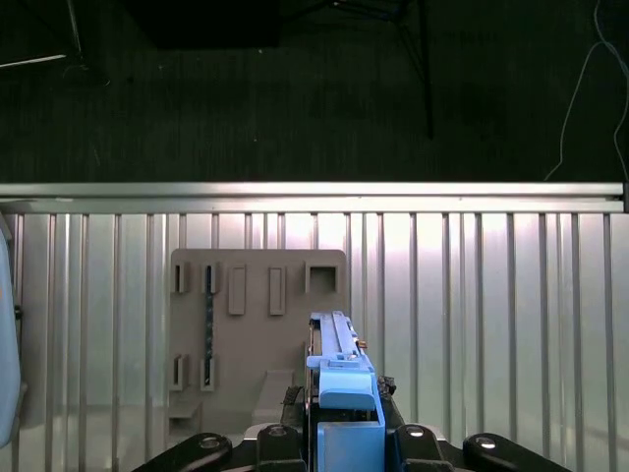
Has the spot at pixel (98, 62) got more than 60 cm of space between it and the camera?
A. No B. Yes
B. Yes
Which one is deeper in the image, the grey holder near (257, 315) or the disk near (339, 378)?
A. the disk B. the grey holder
B. the grey holder
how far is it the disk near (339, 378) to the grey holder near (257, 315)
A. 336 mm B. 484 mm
A. 336 mm
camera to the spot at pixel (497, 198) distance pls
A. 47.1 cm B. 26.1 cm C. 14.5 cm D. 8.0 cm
A. 47.1 cm
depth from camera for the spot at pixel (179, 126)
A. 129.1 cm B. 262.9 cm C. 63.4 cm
A. 129.1 cm
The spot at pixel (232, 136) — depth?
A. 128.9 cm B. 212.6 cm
A. 128.9 cm
